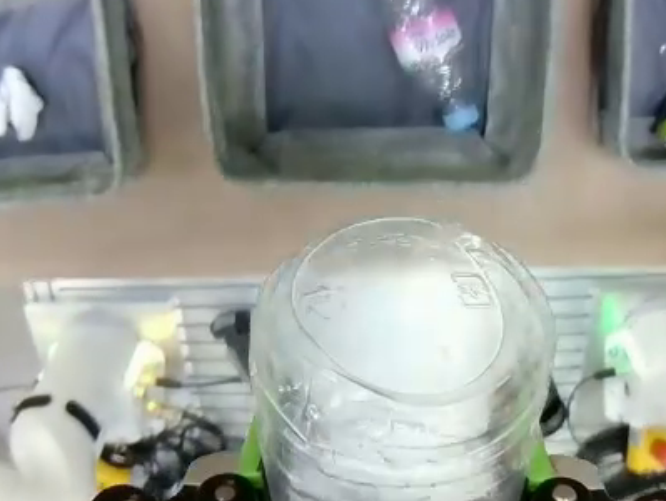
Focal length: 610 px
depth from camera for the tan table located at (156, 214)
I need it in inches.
Looks like 24.2 inches.
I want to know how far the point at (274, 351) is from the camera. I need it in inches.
Its depth is about 4.2 inches.
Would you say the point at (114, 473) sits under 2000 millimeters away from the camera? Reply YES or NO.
YES
